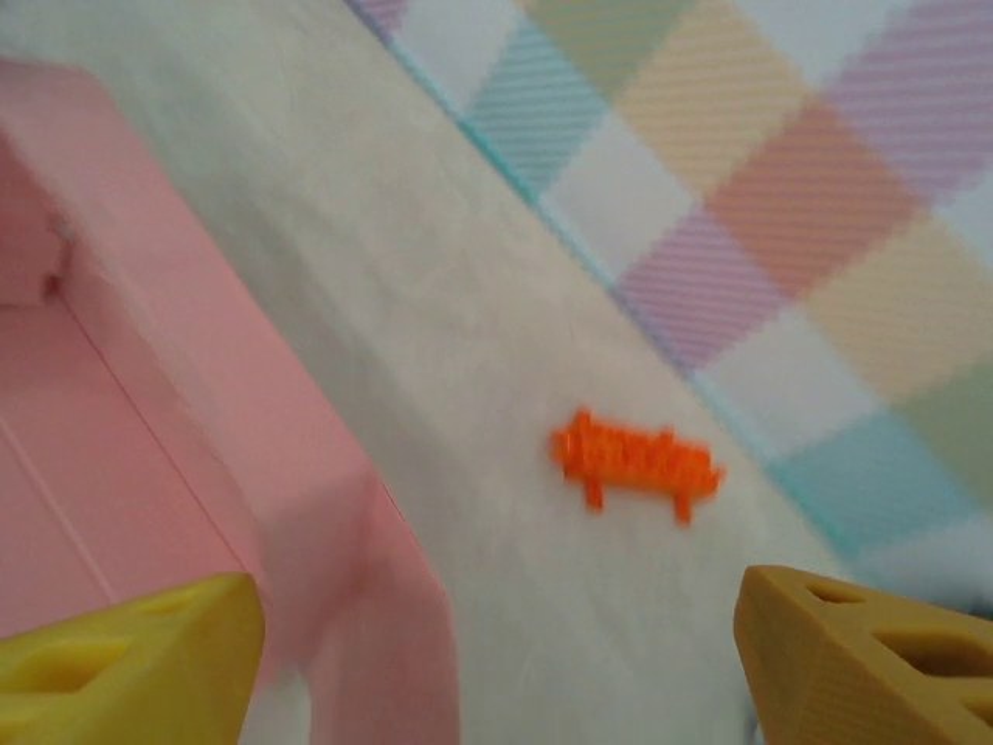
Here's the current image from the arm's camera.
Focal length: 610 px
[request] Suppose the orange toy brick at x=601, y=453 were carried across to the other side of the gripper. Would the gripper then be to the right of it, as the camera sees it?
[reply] yes
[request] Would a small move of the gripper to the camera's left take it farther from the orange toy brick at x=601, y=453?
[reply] yes
